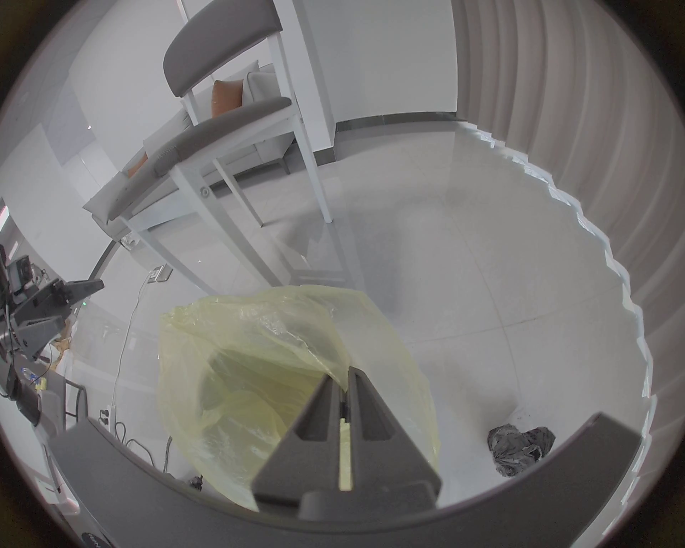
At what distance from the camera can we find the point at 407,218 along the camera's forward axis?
0.613 meters

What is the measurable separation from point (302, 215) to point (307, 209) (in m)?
0.037

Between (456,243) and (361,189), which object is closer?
(456,243)

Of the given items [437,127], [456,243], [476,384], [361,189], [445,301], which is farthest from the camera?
[437,127]

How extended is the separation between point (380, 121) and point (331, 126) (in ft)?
1.955

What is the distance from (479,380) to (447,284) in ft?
0.802

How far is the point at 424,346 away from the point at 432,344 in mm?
20

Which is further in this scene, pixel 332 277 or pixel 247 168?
pixel 247 168

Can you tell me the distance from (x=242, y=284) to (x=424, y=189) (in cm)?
79.9

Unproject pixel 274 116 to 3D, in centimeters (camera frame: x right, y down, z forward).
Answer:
(-13.6, -31.6, 28.6)

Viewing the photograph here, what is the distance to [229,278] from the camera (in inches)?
24.87

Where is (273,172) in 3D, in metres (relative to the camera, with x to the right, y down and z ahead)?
(-0.486, -0.723, 1.159)

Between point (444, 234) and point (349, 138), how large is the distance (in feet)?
4.050

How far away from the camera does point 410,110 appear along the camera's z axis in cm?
123.2

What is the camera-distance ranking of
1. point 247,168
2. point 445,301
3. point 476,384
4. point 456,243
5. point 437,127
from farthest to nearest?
point 437,127 → point 247,168 → point 456,243 → point 445,301 → point 476,384

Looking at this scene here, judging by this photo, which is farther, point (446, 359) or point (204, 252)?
point (204, 252)

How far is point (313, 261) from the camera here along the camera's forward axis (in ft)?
1.923

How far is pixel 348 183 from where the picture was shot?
0.831 m

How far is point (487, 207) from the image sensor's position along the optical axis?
572 mm

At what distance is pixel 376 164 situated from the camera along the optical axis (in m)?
0.903

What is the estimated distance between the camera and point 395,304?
44.9cm

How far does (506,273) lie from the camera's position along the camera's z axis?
41.6cm

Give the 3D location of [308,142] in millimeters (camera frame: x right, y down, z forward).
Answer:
(-95, -369, 447)
